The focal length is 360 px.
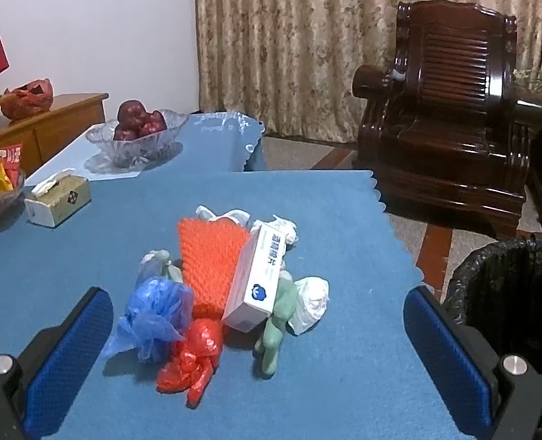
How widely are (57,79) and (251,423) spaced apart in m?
1.964

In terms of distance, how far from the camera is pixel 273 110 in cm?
251.3

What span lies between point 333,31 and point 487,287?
211.2 cm

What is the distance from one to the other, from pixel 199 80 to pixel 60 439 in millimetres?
2795

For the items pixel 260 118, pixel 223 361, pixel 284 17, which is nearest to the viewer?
pixel 223 361

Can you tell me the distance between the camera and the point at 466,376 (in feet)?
0.232

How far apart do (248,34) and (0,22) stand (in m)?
1.671

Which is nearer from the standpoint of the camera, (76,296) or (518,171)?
(76,296)

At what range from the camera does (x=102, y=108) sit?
1.510 meters

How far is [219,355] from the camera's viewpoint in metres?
0.319

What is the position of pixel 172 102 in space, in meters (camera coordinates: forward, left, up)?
(2.465, 0.732, 0.866)

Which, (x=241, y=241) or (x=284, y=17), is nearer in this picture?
(x=241, y=241)

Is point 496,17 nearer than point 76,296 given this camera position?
No

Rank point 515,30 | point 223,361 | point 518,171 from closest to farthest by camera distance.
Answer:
1. point 223,361
2. point 518,171
3. point 515,30

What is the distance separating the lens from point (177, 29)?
7.521 ft

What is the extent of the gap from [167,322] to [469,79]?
75.99 inches

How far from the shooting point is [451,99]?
1660 millimetres

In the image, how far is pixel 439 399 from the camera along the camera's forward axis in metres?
0.281

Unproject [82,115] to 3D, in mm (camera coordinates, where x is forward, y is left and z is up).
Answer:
(1414, 866, 469)

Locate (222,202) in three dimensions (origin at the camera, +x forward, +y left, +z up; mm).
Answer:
(637, 88, 31)

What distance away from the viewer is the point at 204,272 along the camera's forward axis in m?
0.388

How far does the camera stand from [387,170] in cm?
146.3

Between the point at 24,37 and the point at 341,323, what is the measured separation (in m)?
1.907
